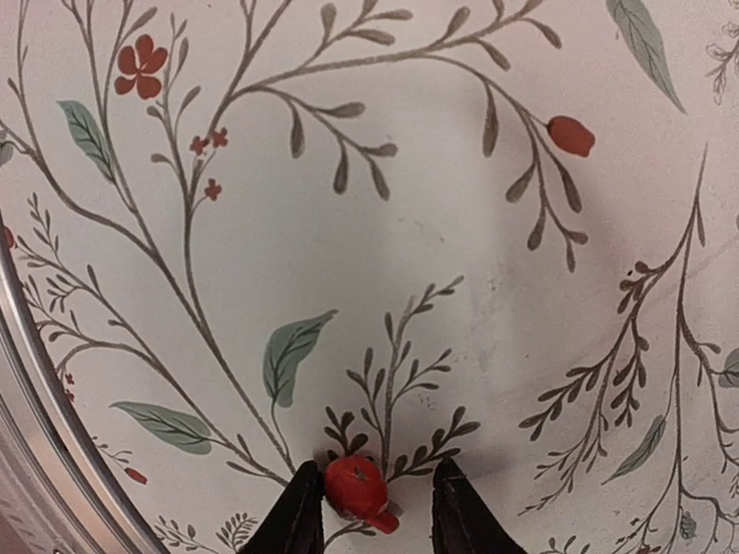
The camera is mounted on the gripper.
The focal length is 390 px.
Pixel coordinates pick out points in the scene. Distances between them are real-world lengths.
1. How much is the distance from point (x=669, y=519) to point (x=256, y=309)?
16.3 cm.
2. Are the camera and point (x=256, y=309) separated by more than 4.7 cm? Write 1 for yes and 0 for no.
1
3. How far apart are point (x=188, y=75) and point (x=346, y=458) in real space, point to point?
9.7 cm.
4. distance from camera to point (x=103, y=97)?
7.3 cm.
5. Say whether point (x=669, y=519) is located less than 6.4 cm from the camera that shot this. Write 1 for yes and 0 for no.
0
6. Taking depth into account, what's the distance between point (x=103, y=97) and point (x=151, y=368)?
7.0 cm.
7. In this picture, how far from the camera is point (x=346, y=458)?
9.0 cm.
